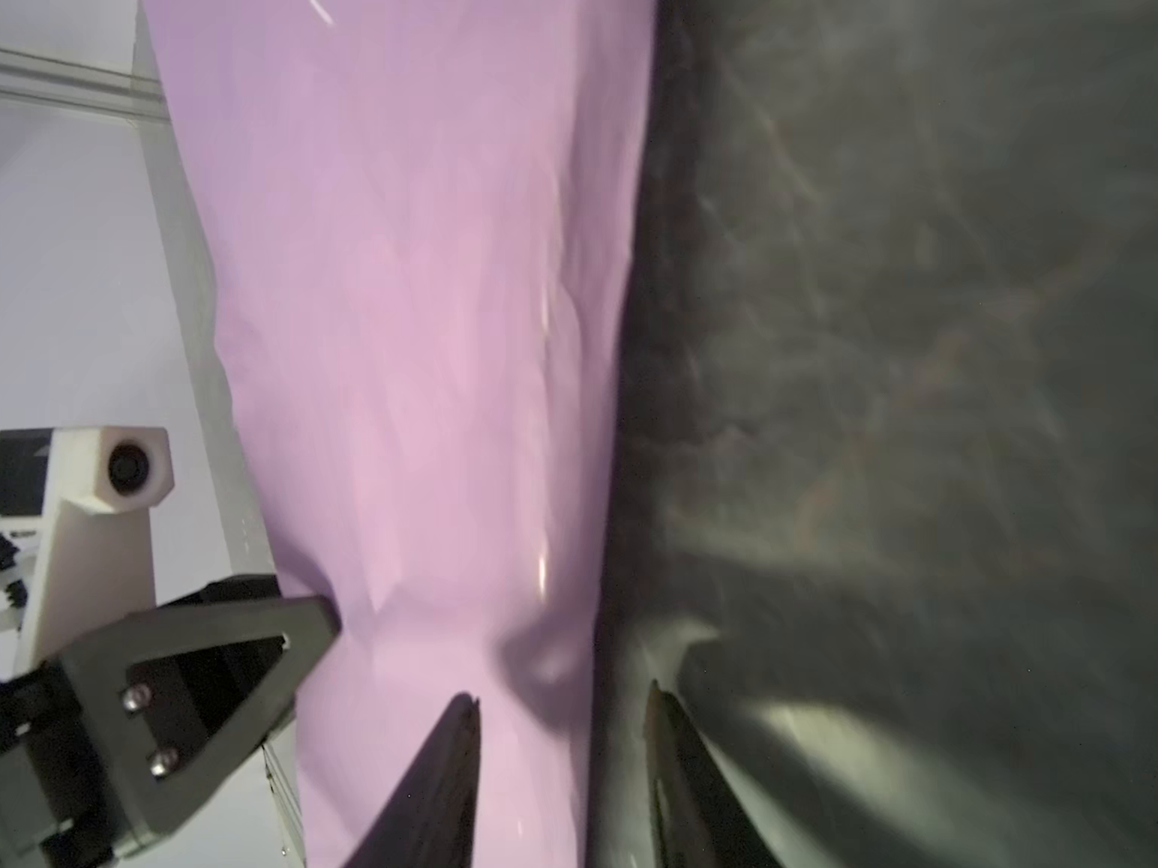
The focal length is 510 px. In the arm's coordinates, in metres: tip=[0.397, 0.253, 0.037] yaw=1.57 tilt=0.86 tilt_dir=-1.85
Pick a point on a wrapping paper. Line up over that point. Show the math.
Wrapping paper: pixel (411, 145)
Where the gripper would land: (587, 698)
Gap right in the picture: about -0.019 m
Gap up in the picture: about 0.093 m
Picture right, in the arm's axes = (cos(yaw), sin(yaw)) = (cos(1.57), sin(1.57)) = (0.001, 1.000)
Picture up, in the arm's axes = (-sin(yaw), cos(yaw)) = (-1.000, 0.001)
Move = gap right * picture right + gap up * picture up = -0.019 * (0.001, 1.000) + 0.093 * (-1.000, 0.001) = (-0.093, -0.019) m
Target = tip + move = (0.397, 0.253) + (-0.093, -0.019) = (0.304, 0.234) m
Distance to move = sqrt((-0.093)^2 + (-0.019)^2) = 0.095 m
Lined up before the move (within 0.02 m)? 0.095 >= 0.02, so no
